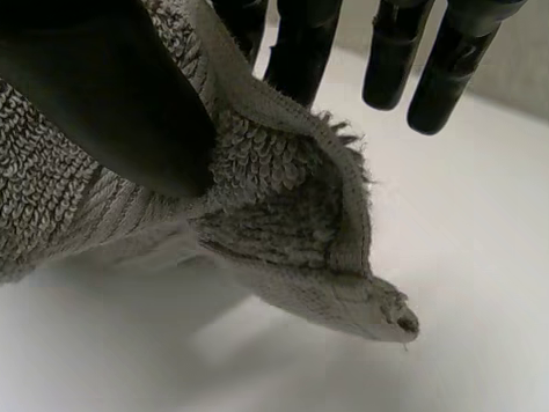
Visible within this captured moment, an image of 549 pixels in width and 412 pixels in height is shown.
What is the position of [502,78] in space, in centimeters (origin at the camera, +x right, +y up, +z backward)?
(32.2, 18.1, -67.3)

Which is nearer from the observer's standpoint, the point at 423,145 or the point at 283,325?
the point at 283,325

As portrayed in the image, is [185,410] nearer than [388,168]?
Yes

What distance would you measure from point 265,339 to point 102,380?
10.6 centimetres

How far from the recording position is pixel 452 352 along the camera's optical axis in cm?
31.8

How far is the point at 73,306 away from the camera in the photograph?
11.90 inches

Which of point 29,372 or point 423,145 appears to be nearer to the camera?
point 29,372

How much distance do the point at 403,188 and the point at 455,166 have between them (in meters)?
0.08

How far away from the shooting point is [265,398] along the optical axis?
0.27 m

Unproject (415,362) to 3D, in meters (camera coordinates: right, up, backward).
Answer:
(0.094, -0.106, -0.307)

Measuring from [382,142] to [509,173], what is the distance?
13.8 centimetres

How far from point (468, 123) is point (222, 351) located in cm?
46.8

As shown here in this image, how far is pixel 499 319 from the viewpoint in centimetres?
34.7

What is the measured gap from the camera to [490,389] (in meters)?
0.30

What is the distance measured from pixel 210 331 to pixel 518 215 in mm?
322

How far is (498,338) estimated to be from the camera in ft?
1.09

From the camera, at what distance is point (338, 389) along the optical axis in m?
0.28

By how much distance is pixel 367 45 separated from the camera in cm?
79.6

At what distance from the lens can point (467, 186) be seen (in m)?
0.48

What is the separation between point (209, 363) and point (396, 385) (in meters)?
0.12

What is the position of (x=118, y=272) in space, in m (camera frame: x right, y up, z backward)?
(-0.113, -0.048, -0.324)
